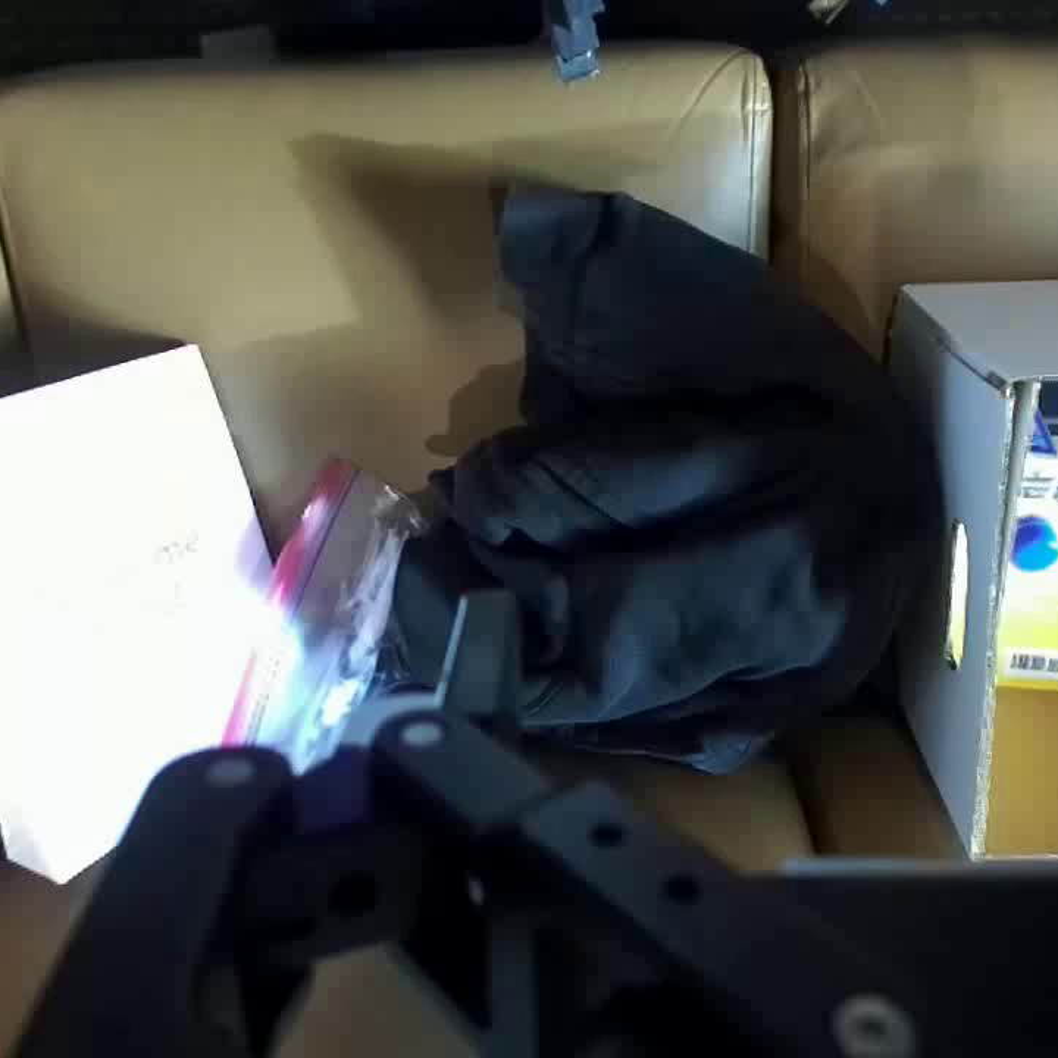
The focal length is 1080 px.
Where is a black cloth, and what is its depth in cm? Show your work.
Location: (691, 516)
Edges: (612, 749), (754, 258)
Apparent size = √((754 − 612)² + (749 − 258)²) = 511 px
Physical size ≈ 36.8 cm
Depth = focal length × physical size ÷ apparent size = 1080 × 36.8 ÷ 511 = 77.8 cm
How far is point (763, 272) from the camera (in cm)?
72.5
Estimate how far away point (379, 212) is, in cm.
82.0
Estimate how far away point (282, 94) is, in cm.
80.3
